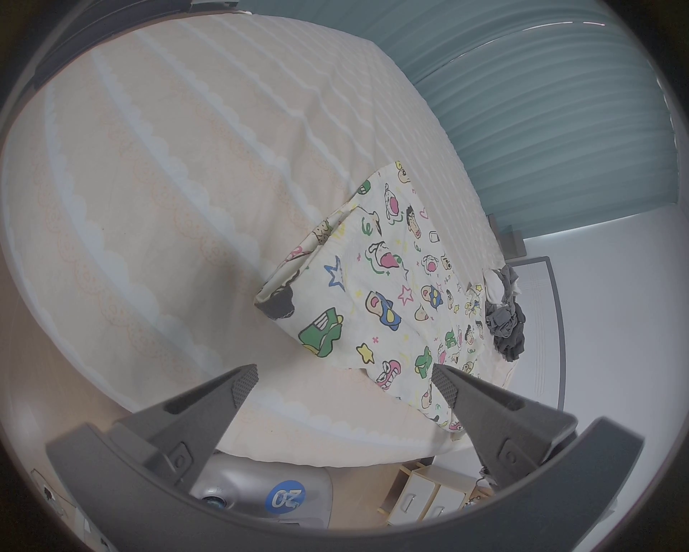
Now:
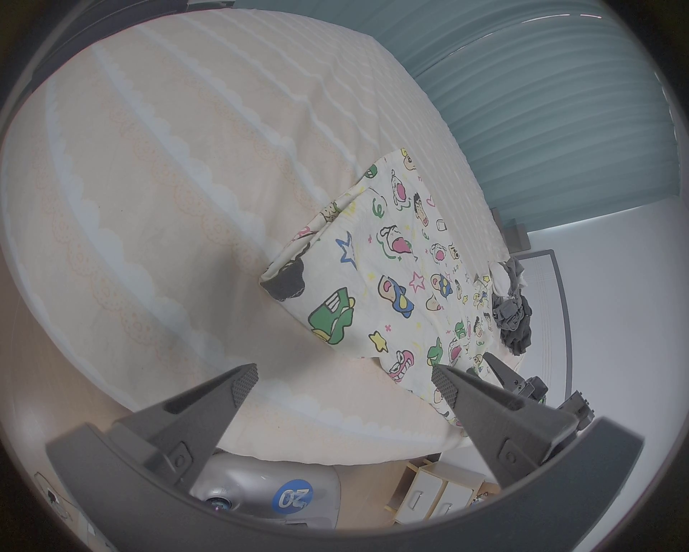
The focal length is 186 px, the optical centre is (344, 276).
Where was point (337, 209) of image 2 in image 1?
[329, 227]
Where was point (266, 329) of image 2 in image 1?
[260, 343]
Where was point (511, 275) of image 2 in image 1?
[505, 282]
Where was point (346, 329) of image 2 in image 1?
[334, 342]
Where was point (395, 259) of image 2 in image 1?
[383, 274]
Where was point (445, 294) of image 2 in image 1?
[435, 305]
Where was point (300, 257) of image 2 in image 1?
[290, 284]
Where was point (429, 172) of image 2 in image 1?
[424, 183]
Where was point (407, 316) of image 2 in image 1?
[394, 329]
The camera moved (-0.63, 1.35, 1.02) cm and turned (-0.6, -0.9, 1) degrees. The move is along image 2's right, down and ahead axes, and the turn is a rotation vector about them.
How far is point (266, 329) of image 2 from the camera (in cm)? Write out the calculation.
Same point in image 1: (260, 343)
Lens distortion: too large to triangulate
Estimated depth ≈ 11.7 cm
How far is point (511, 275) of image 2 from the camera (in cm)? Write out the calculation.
Same point in image 1: (505, 282)
Lens distortion: too large to triangulate
Estimated depth ≈ 66.1 cm
